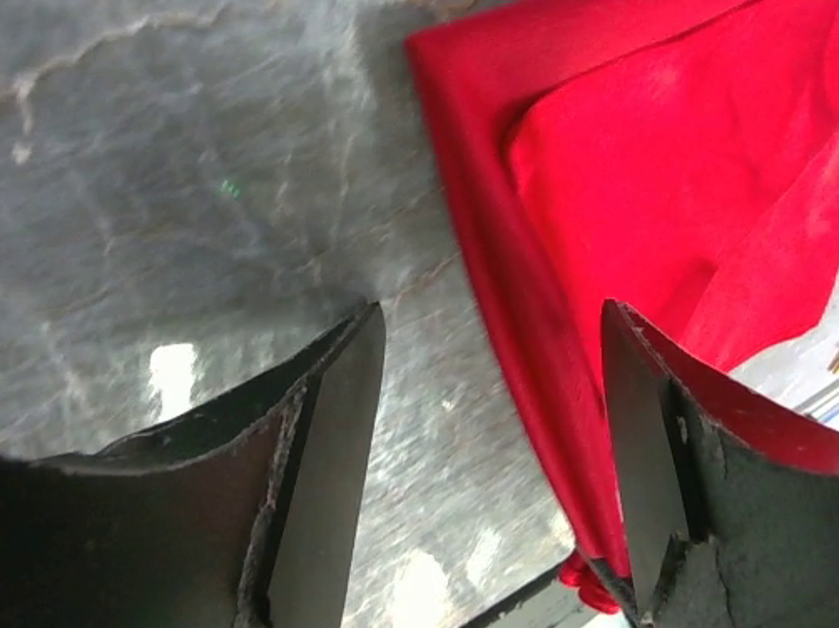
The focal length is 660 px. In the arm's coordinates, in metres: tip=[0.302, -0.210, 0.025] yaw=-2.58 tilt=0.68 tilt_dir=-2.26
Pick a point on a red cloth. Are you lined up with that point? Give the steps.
Red cloth: at (664, 129)
Where the gripper would land if lowered vertically: (445, 276)
Offset right in the picture ≈ 0.065 m
Offset up in the picture ≈ 0.023 m
Picture right, in the arm's axes = (cos(yaw), sin(yaw)) = (cos(-2.58), sin(-2.58)) = (-0.846, -0.533)
Picture up, in the arm's axes = (-sin(yaw), cos(yaw)) = (0.533, -0.846)
Move = offset right × picture right + offset up × picture up = 0.065 × (-0.846, -0.533) + 0.023 × (0.533, -0.846) = (-0.043, -0.054) m
New position = tip + move = (0.302, -0.210) + (-0.043, -0.054) = (0.259, -0.264) m
Distance to move = √((-0.043)² + (-0.054)²) = 0.069 m
Lined up (within 0.02 m)? 0.069 ≥ 0.02, so no
